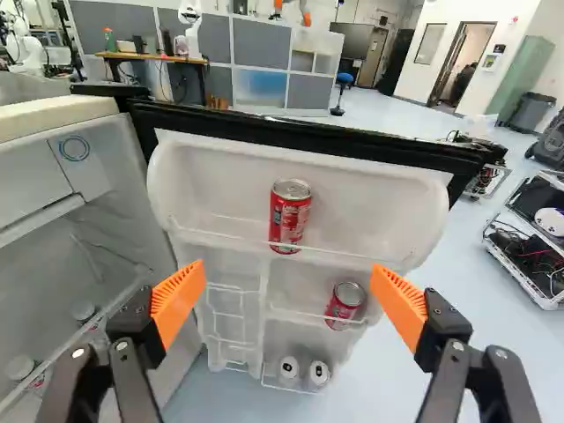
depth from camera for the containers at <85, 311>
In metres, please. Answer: 0.469 m
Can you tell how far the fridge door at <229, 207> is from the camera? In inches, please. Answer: 13.7 in
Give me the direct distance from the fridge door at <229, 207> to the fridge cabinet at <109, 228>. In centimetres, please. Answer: 34.0 cm
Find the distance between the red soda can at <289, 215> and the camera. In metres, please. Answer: 0.275 m
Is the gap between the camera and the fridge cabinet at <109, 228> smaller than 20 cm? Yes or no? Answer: No
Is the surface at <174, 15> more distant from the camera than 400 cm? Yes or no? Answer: No
